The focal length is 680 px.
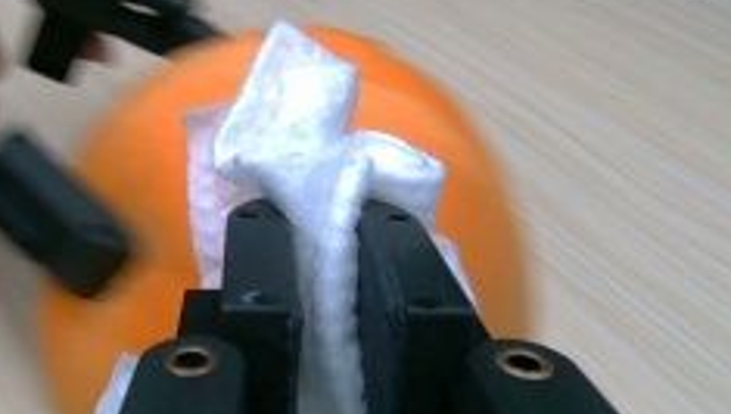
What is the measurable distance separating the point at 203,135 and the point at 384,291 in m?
0.057

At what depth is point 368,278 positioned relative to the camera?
89 mm

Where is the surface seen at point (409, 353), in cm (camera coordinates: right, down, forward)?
(0.4, 1.6, 7.4)

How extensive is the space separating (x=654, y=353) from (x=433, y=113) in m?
0.167

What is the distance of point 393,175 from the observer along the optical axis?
11.1 cm

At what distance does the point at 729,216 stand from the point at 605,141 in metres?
0.064

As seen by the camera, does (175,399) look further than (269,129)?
No

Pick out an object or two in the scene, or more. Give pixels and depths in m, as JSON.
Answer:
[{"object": "crumpled white wipe", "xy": [297, 126], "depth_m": 0.111}, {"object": "orange plush toy", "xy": [468, 157], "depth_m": 0.145}]

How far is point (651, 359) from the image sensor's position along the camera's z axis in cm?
26.9

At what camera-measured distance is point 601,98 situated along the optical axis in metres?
0.394

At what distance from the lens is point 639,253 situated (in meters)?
0.309

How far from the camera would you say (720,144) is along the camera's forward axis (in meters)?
0.378

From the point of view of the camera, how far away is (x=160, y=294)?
12.2 cm

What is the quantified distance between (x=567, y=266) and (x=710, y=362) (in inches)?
2.32

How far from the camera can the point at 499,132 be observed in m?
0.356

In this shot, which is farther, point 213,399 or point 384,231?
point 384,231

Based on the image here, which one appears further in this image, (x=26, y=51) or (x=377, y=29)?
(x=377, y=29)

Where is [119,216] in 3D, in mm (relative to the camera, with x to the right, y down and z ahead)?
(-48, 2, 126)
